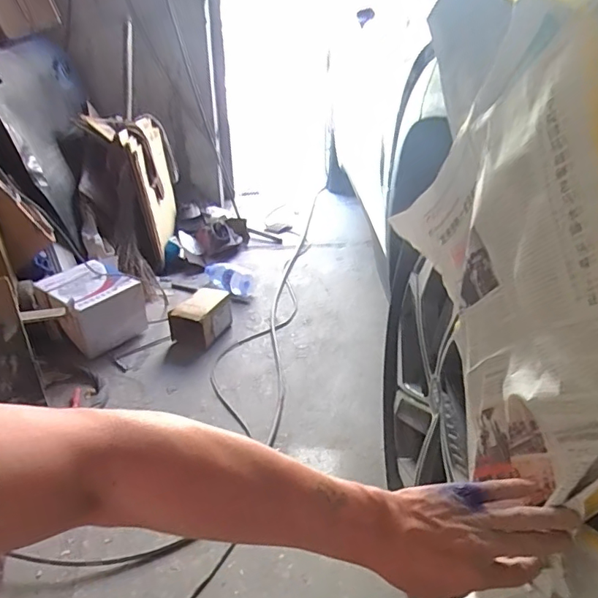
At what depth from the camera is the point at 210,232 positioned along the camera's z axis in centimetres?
223.1

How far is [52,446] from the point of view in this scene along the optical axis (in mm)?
282

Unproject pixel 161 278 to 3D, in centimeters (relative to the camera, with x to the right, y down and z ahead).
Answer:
(-53.5, -6.9, 203.1)

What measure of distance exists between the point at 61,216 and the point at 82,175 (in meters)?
0.213

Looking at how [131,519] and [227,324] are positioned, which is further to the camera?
[227,324]

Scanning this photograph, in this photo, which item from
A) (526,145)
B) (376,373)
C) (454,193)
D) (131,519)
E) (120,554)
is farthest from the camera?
(376,373)

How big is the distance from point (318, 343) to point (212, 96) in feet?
5.054

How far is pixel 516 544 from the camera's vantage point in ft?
1.246

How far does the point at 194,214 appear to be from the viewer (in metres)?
2.430

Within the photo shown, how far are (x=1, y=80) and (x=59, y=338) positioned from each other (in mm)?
773

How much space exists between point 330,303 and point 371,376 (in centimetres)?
45.9

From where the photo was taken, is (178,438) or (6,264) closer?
(178,438)

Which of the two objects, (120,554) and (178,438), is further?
(120,554)

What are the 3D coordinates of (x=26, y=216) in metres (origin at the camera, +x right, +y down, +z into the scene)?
(-0.774, -0.227, 1.493)

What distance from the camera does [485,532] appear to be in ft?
1.247

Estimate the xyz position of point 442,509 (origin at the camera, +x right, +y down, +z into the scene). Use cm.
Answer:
(11.3, 16.7, 39.1)

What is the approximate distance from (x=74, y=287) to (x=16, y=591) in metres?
0.904

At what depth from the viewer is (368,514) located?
38.3cm

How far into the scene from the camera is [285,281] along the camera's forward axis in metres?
2.033

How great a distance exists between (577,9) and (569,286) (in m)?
0.192

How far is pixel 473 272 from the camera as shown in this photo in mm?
582

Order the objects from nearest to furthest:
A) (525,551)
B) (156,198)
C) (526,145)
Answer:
(525,551) → (526,145) → (156,198)

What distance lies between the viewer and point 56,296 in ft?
4.951
